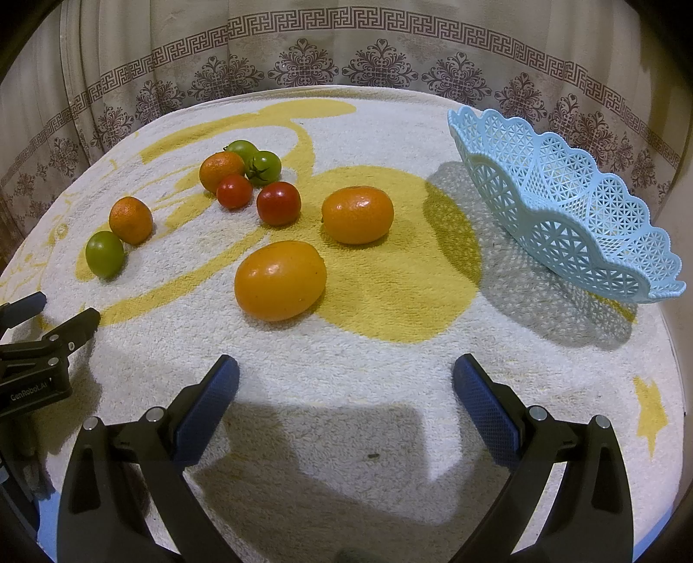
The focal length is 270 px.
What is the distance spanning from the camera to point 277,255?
0.113m

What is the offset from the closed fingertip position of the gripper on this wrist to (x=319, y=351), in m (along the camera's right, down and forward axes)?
(-0.012, -0.006, -0.012)

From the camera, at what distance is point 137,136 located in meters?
0.319

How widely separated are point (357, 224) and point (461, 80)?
0.499 metres

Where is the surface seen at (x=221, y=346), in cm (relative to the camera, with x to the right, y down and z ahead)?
(-5.9, 3.0, 11.8)

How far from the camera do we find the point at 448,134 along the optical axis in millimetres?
252

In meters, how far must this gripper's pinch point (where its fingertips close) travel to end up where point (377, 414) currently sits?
0.037

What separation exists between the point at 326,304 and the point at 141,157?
333 mm

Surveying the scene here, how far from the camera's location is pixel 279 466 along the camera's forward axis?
0.282ft

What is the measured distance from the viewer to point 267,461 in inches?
3.43

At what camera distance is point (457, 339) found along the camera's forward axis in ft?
0.382

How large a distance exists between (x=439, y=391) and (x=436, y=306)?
0.141 ft

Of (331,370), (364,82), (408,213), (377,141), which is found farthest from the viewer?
(364,82)

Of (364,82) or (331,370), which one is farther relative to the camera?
(364,82)

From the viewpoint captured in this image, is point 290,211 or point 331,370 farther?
point 290,211

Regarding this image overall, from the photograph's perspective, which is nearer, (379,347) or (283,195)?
(379,347)

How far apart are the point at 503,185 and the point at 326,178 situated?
5.57 inches

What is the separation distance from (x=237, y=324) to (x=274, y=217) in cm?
7.2

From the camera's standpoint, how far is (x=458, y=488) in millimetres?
76

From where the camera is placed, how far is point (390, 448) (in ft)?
0.297

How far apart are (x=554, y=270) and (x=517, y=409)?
3.51 inches

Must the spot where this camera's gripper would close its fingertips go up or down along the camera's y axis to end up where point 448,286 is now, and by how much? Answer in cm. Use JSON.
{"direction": "up", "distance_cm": 3.5}

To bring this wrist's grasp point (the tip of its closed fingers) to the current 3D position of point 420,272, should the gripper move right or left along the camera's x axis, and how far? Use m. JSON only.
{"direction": "right", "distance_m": 0.041}

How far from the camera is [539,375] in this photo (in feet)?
0.319

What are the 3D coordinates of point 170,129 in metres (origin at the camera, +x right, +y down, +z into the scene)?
(-0.278, -0.249, 0.307)

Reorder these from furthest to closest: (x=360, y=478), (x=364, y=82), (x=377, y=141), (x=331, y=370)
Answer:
(x=364, y=82)
(x=377, y=141)
(x=331, y=370)
(x=360, y=478)

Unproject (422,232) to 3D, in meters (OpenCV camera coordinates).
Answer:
(0.050, -0.032, 0.160)
